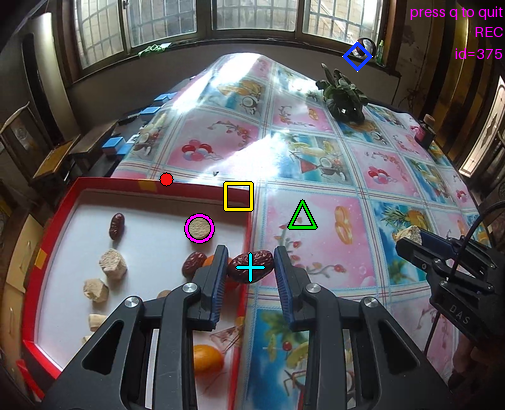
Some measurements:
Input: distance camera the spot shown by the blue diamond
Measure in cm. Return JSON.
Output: {"answer_cm": 84.5}
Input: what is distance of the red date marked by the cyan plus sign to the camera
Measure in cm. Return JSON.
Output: {"answer_cm": 11.5}
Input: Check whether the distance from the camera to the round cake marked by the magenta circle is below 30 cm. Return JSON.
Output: {"answer": true}
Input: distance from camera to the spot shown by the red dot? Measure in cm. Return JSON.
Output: {"answer_cm": 25.1}
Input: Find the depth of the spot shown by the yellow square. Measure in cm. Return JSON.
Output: {"answer_cm": 21.0}
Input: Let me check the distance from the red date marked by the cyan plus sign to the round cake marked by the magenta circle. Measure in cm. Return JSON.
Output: {"answer_cm": 8.9}
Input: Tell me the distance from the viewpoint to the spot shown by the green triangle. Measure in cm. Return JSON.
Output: {"answer_cm": 22.4}
